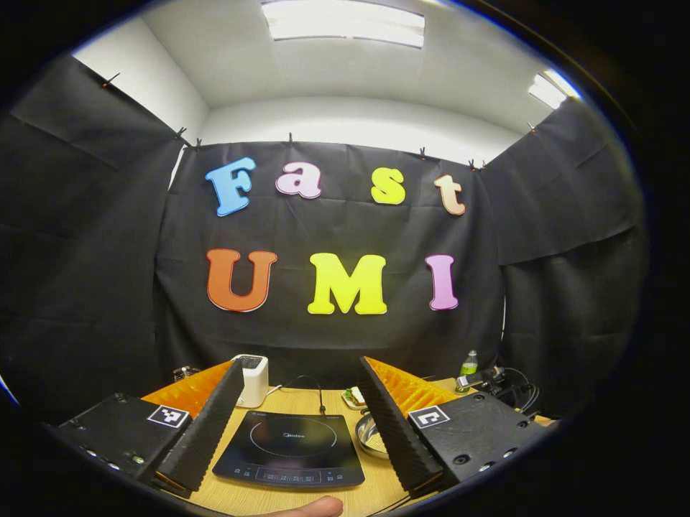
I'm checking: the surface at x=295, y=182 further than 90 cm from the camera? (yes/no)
Yes.
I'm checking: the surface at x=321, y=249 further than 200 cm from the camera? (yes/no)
No.
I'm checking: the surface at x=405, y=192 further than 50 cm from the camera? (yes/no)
Yes.
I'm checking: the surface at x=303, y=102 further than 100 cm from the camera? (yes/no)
Yes.
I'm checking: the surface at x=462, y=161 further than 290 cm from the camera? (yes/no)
No.
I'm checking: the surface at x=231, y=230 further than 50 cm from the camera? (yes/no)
Yes.
